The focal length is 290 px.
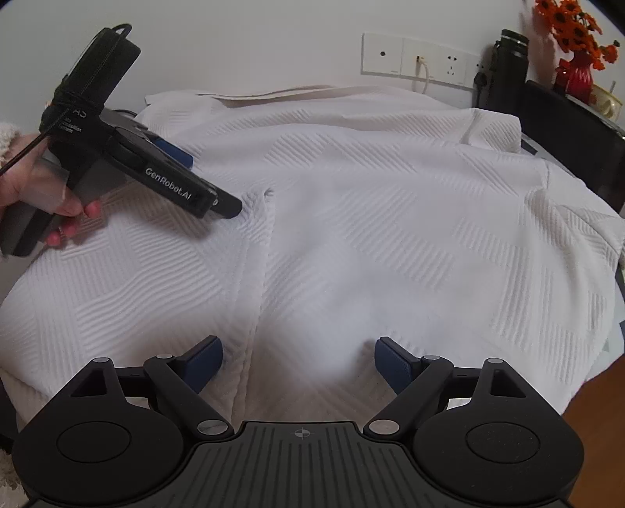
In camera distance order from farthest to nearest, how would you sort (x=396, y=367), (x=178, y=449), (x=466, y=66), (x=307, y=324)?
(x=466, y=66), (x=307, y=324), (x=396, y=367), (x=178, y=449)

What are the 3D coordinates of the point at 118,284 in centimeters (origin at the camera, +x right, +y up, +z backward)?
(-12.5, -0.8, -17.6)

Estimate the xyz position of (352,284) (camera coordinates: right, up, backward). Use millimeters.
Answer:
(35, -8, -184)

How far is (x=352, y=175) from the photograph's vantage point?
27.4cm

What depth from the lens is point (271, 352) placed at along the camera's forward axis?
152mm

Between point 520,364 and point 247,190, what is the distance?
0.844ft

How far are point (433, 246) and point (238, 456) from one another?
0.21m

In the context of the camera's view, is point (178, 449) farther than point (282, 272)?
No

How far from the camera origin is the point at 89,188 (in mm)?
153

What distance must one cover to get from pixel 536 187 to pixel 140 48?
684 mm

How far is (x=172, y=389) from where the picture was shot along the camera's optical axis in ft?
0.23

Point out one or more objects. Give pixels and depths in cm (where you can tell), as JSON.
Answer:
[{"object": "white textured garment", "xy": [371, 218], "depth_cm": 23.1}, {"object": "plain white wall", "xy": [242, 42], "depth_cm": 41.2}, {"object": "dark cabinet", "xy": [574, 129]}, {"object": "black flask", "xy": [512, 58]}, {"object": "red vase", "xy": [577, 76]}, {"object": "white socket panel", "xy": [422, 60], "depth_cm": 45.4}]

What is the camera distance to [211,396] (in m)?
0.13

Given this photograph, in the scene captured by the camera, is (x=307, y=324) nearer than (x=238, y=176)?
Yes

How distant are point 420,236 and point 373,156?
11.4 cm

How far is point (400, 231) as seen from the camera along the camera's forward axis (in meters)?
0.22

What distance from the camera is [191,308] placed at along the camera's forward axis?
169 mm

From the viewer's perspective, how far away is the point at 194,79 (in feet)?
1.47
